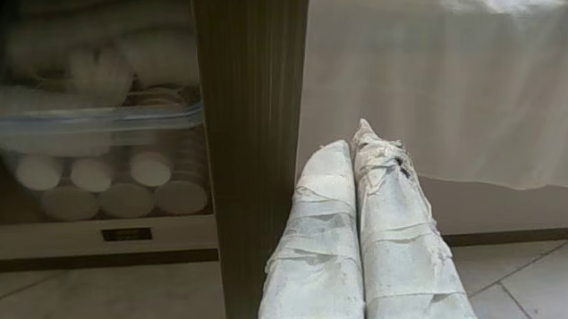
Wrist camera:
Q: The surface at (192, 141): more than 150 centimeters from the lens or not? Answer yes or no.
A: No.
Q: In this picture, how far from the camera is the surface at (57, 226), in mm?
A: 840 millimeters or so.
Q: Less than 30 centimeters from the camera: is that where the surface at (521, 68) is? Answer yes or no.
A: No.
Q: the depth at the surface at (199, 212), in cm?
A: About 86.6 centimeters.
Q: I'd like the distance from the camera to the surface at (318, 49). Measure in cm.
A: About 61.0 centimeters.
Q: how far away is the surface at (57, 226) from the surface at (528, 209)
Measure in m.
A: About 0.716 meters.
